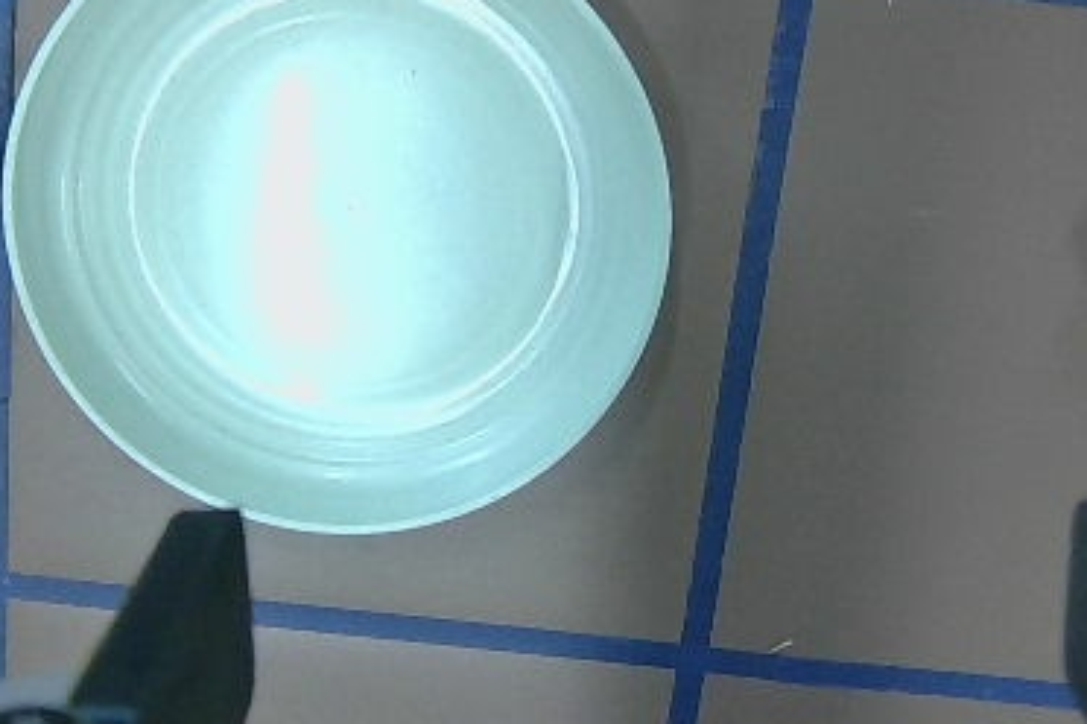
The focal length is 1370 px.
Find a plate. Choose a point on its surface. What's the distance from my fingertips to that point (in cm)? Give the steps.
Where the fingertips would meet: at (656, 537), depth: about 15.9 cm
Plate: at (337, 188), depth: about 42.0 cm
Ahead = object depth - fingertip depth = 42.0 - 15.9 = 26.1 cm
Right of the fingertips: about -7.9 cm
Down from the fingertips: about -4.4 cm
Total distance = sqrt(ahead^2 + right^2 + down^2) = sqrt(26.1^2 + (-7.9)^2 + (-4.4)^2) = 27.6 cm
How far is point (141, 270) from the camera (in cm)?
42.4
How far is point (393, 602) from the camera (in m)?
0.464
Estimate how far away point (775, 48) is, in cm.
41.5
